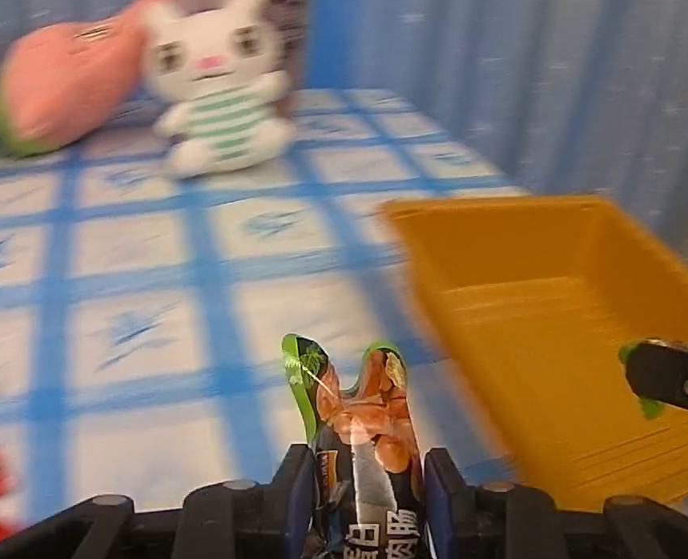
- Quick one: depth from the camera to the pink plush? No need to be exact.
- 54 cm
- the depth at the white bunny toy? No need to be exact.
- 52 cm
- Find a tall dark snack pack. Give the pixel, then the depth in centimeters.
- 360,442, 14 cm
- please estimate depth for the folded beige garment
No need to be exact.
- Not in the image
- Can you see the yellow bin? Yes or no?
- Yes
